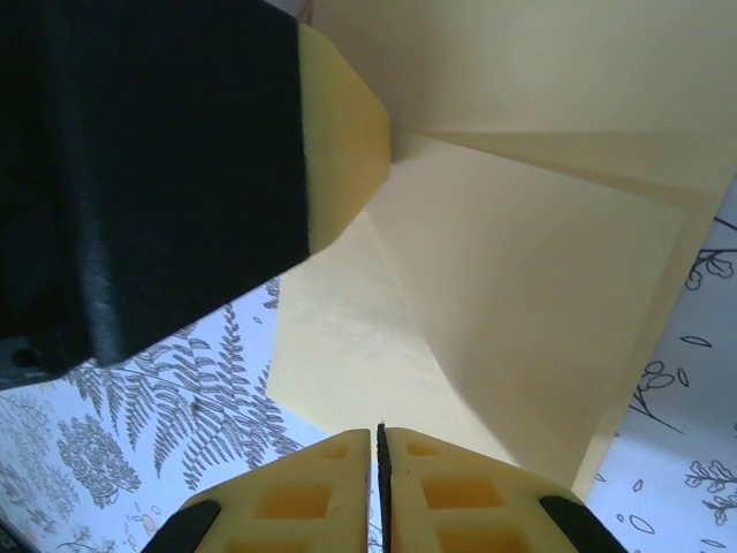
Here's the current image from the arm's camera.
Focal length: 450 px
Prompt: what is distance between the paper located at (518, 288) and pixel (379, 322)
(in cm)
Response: Measured point to point, the paper located at (518, 288) and pixel (379, 322) are 3.9cm apart.

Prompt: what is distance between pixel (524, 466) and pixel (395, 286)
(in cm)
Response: Measured point to point, pixel (524, 466) and pixel (395, 286) are 5.5cm apart.

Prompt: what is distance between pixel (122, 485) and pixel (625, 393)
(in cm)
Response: Measured point to point, pixel (122, 485) and pixel (625, 393) are 23.2cm apart.

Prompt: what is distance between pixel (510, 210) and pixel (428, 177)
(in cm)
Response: Measured point to point, pixel (510, 210) and pixel (428, 177) are 2.1cm apart.

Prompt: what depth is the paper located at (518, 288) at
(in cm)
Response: From where the picture was taken, the paper located at (518, 288) is about 10.1cm away.

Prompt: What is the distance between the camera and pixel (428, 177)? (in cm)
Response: Pixel (428, 177) has a depth from the camera of 10.6cm.

